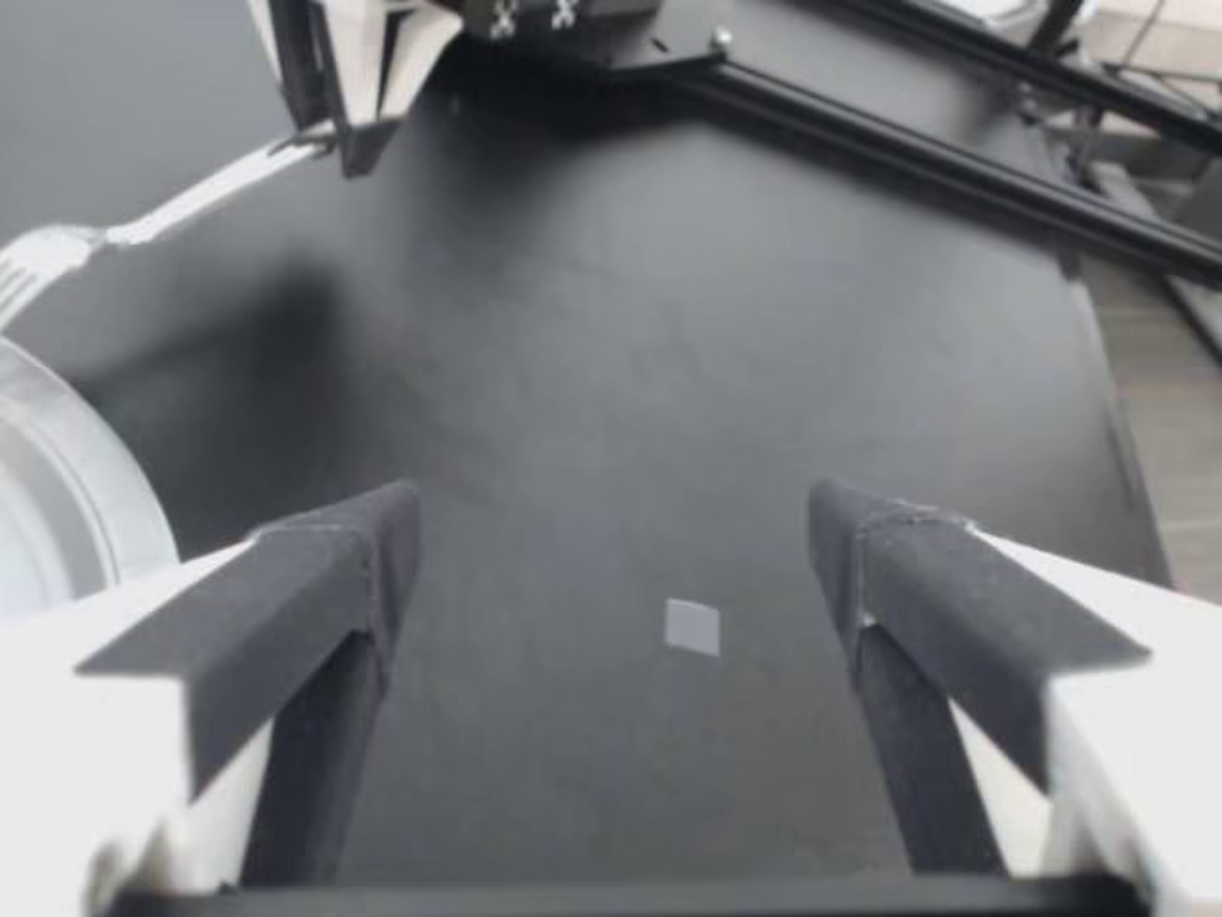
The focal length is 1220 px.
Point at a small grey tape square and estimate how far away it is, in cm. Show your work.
Pixel: (694, 625)
Endpoints: (665, 625), (718, 630)
Apparent span = sqrt((718 - 665)^2 + (630 - 625)^2) = 53 px
True span ≈ 1.9 cm
Depth = focal length * true span / apparent span = 1220 * 1.9 / 53 = 43.7 cm
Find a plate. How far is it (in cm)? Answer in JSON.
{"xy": [83, 520], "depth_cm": 34.0}
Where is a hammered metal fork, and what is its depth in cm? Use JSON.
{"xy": [48, 253], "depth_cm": 36.2}
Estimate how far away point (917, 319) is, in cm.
57.1
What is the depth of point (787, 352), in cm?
52.0
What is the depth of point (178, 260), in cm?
43.2
